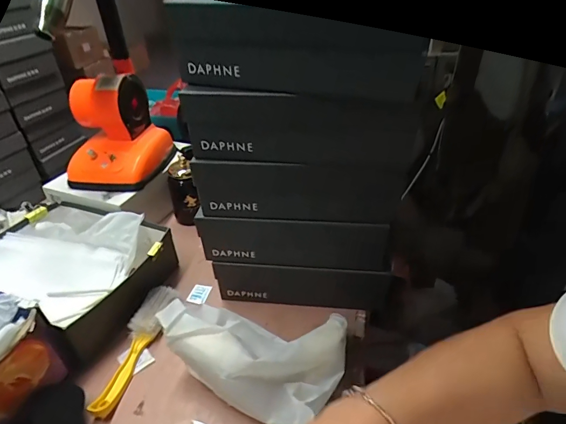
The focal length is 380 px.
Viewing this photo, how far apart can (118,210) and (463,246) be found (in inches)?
34.14

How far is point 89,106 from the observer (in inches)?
31.34

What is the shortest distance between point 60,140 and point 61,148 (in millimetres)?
34

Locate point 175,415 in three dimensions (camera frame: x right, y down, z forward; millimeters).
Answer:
(-151, 287, 536)

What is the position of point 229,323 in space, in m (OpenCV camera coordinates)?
(-0.084, 0.175, 0.599)

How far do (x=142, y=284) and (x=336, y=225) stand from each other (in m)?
0.41

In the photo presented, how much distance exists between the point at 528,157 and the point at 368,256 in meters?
0.60

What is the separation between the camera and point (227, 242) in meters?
0.61

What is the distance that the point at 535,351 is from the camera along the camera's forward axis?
1.092 ft

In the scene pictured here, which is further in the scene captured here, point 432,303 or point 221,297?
point 432,303

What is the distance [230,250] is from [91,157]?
1.318 feet

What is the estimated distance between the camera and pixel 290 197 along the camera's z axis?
0.57 meters

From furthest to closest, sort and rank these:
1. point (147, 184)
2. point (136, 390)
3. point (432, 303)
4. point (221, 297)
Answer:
point (432, 303) > point (147, 184) > point (221, 297) > point (136, 390)

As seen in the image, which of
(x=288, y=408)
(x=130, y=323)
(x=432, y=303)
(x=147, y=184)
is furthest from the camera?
(x=432, y=303)

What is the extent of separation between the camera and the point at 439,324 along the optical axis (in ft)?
3.29

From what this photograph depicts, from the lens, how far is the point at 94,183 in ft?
2.64

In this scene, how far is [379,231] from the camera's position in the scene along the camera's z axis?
21.56 inches

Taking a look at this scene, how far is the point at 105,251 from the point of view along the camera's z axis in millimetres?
731

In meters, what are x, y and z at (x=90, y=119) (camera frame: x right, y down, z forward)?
(-0.417, -0.200, 0.822)

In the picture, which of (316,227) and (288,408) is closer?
(288,408)

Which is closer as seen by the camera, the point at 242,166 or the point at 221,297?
the point at 242,166

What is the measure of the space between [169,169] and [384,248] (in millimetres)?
490

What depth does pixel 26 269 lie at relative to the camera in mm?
691
